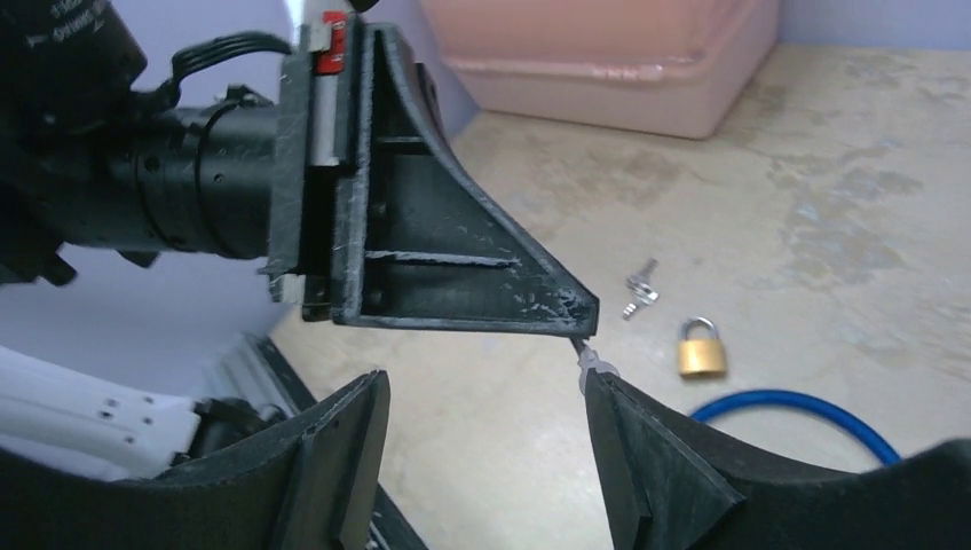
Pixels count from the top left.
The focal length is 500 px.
**Question:** Would a gripper entering from the right border of the photo reach the small key located at (638, 281) sooner than one entering from the left border?
**Answer:** yes

**Question:** Where would you grab the small key located at (638, 281), its left or right side, to pull it in toward the middle of the image?
**Answer:** left

